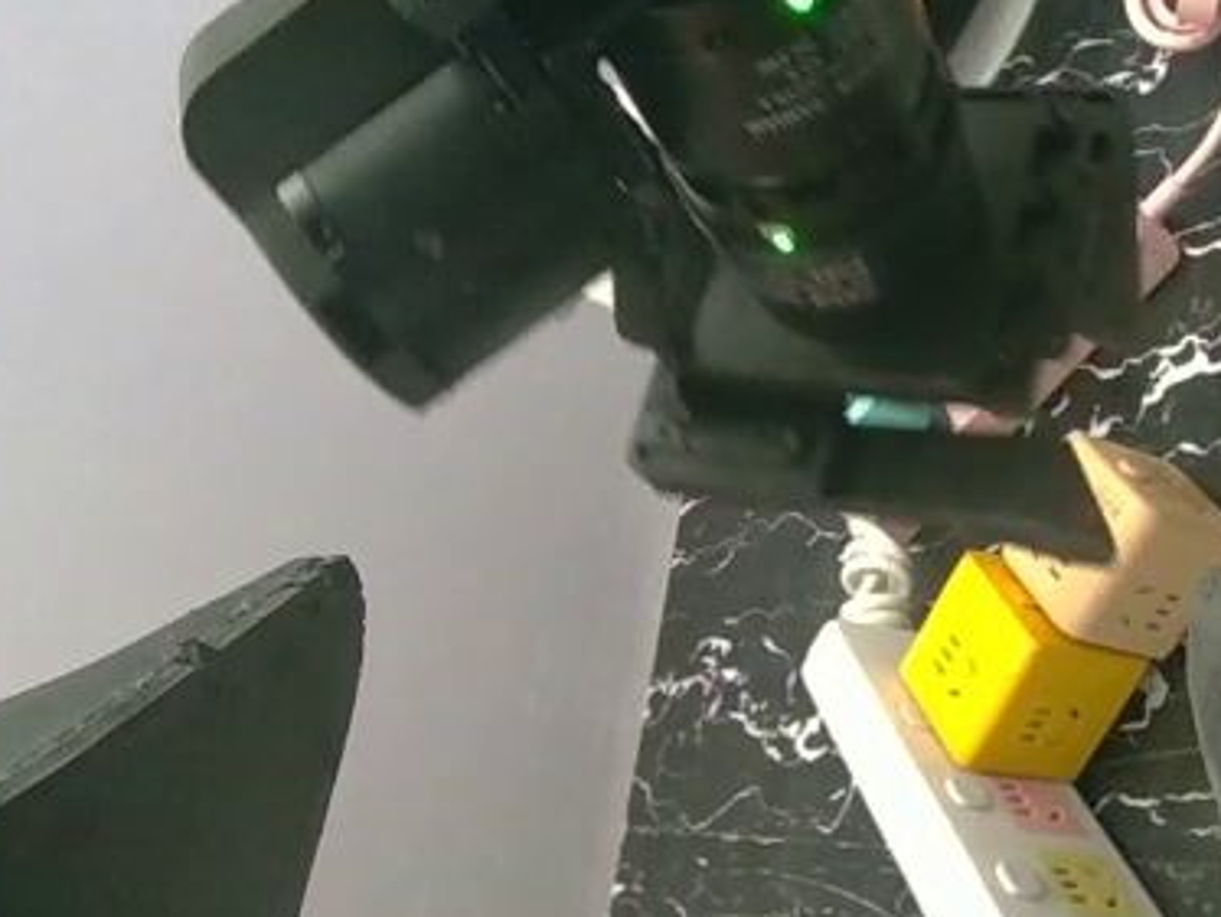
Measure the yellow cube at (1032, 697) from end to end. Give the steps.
Physical size: about 7.6 cm
Edge pixels: (928, 624), (1096, 743)
Apparent size = sqrt((1096 - 928)^2 + (743 - 624)^2) = 206 px
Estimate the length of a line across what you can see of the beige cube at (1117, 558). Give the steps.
Physical size: about 7.3 cm
Edge pixels: (1069, 636), (1174, 466)
Apparent size = sqrt((1174 - 1069)^2 + (636 - 466)^2) = 200 px
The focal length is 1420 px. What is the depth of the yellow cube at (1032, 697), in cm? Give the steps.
Distance from the camera = focal length * physical size / apparent size = 1420 * 7.6 / 206 = 52.4 cm
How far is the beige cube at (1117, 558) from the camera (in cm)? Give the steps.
Distance from the camera = focal length * physical size / apparent size = 1420 * 7.3 / 200 = 51.8 cm
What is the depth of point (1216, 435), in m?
0.544
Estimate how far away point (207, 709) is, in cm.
11.3
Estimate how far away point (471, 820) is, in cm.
77.3
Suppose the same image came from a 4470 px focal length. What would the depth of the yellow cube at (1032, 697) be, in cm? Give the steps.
Distance from the camera = focal length * physical size / apparent size = 4470 * 7.6 / 206 = 164.9 cm
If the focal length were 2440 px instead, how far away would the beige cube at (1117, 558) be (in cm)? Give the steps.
Distance from the camera = focal length * physical size / apparent size = 2440 * 7.3 / 200 = 89.1 cm
